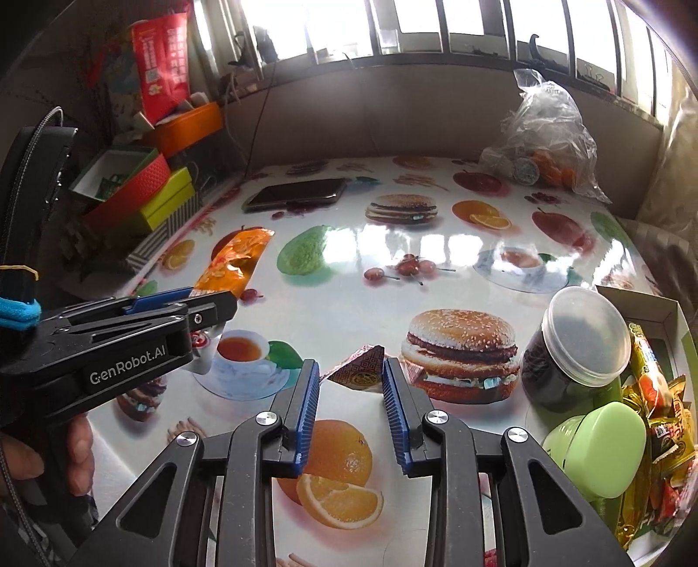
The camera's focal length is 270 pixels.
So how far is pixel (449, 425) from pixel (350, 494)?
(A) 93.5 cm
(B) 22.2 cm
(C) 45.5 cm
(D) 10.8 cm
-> D
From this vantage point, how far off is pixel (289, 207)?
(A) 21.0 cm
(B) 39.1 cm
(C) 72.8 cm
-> B
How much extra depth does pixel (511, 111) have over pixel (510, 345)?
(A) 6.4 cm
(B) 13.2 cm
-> B
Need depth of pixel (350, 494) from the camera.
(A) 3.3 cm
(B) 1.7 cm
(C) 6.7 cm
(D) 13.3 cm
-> D
